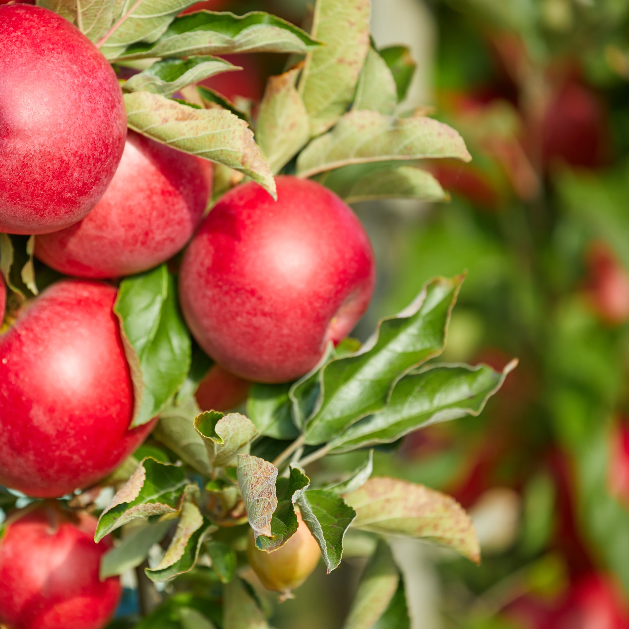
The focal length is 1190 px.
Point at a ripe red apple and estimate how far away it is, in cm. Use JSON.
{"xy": [53, 395], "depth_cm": 40.4}
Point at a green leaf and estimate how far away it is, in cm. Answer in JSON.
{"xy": [225, 37], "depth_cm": 39.2}
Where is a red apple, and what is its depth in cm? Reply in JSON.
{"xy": [14, 121], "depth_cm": 35.9}
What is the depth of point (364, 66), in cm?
44.3
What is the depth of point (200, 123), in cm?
38.1
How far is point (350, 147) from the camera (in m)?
0.428
